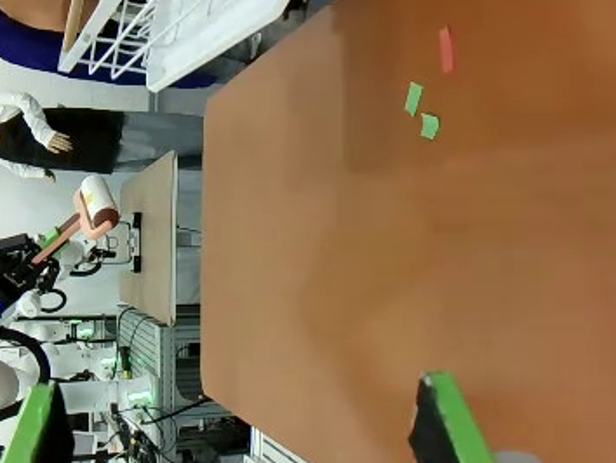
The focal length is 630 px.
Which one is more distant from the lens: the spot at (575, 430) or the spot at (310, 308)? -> the spot at (310, 308)
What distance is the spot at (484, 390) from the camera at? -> around 50.8 centimetres
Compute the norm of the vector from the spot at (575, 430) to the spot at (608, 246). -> around 13.4 centimetres
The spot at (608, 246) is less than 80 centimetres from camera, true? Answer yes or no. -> yes
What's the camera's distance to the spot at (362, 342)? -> around 69.1 centimetres
